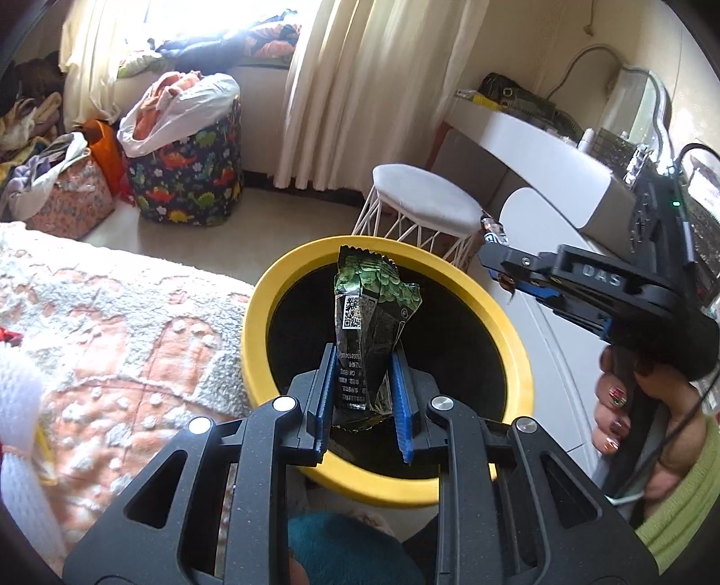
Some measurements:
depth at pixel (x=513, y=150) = 608 millimetres.
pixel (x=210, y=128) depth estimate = 736 millimetres.
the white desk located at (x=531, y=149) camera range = 534 millimetres.
